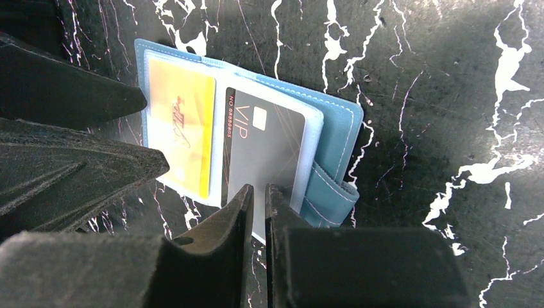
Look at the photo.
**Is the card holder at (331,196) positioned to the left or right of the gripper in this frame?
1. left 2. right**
2. right

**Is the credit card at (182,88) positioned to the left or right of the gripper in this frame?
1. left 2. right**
1. left

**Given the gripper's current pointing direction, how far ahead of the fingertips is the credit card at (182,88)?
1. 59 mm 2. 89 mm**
1. 59 mm

